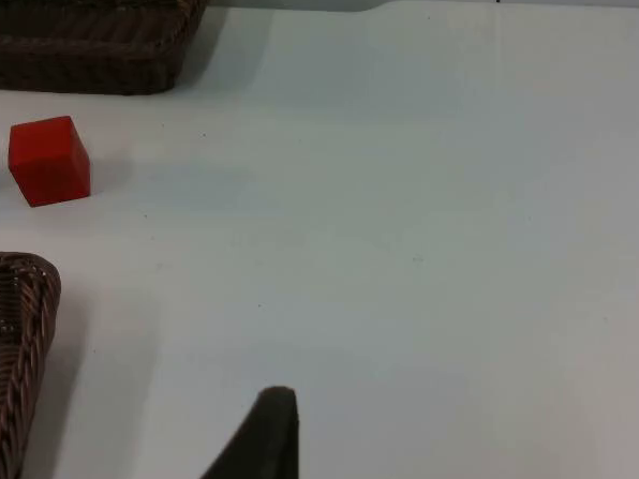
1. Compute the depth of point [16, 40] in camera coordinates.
58.6 cm
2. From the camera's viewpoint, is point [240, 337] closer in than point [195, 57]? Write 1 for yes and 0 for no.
1
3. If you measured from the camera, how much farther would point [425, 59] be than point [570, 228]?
15.4 cm
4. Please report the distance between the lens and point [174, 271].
49.6 cm
